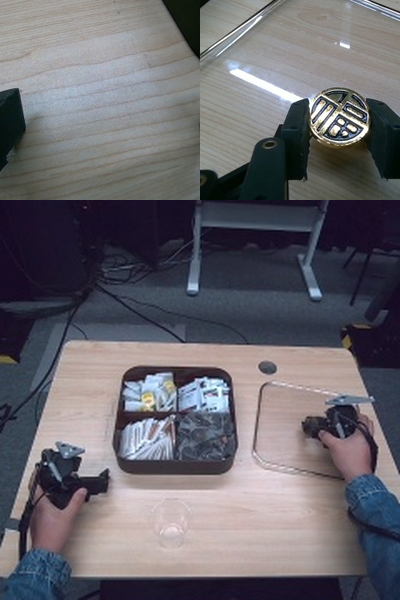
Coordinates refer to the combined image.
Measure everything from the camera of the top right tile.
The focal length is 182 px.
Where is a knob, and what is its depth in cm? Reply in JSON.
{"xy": [339, 116], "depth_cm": 8.6}
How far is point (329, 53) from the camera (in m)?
0.15
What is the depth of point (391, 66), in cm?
14.1
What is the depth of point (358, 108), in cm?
8.8
